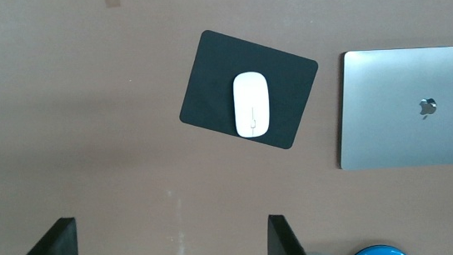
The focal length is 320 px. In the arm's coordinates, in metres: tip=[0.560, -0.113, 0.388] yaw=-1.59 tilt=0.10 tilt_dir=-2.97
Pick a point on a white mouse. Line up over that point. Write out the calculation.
White mouse: pixel (251, 94)
Spot straight below the gripper: (183, 94)
Error right in the image ≈ 0.113 m
Error up in the image ≈ 0.000 m
Image right, in the arm's axes = (cos(yaw), sin(yaw)) = (cos(-1.59), sin(-1.59)) = (-0.019, -1.000)
Image up, in the arm's axes = (-sin(yaw), cos(yaw)) = (1.000, -0.019)
Move = error right × image right + error up × image up = 0.113 × (-0.019, -1.000) + 0.000 × (1.000, -0.019) = (-0.002, -0.113) m
New position = tip + move = (0.560, -0.113) + (-0.002, -0.113) = (0.558, -0.226) m
Distance to move = √((-0.002)² + (-0.113)²) = 0.113 m
Lined up to begin with (within 0.02 m)? 0.113 ≥ 0.02, so no
